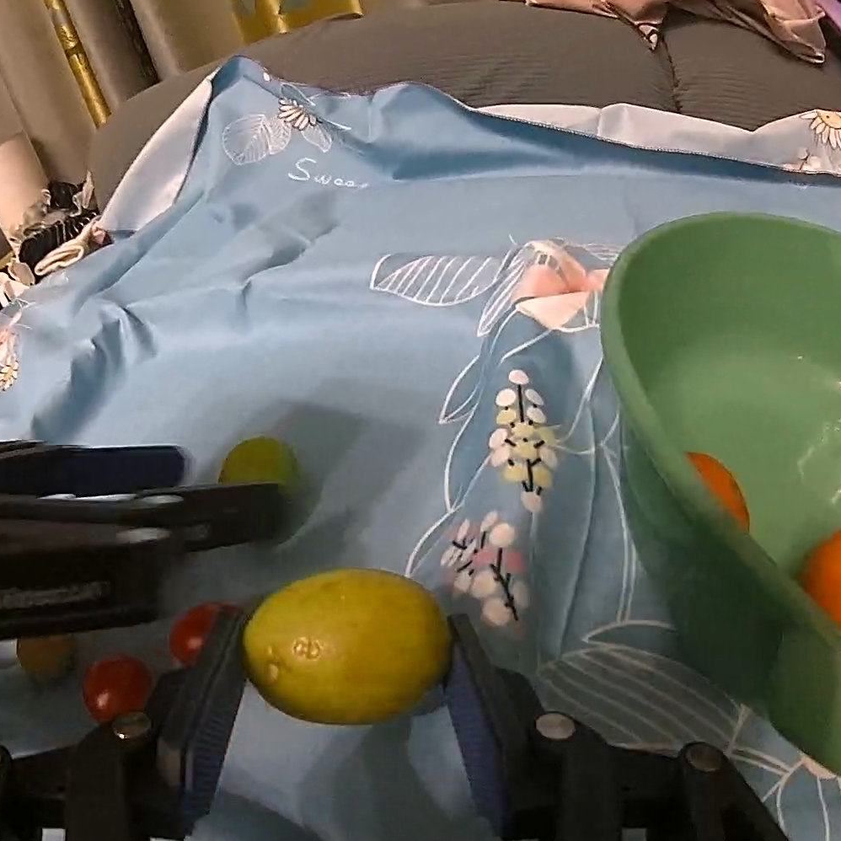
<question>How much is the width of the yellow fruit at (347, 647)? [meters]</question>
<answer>0.043 meters wide.</answer>
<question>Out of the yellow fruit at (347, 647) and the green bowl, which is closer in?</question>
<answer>Closer: the yellow fruit</answer>
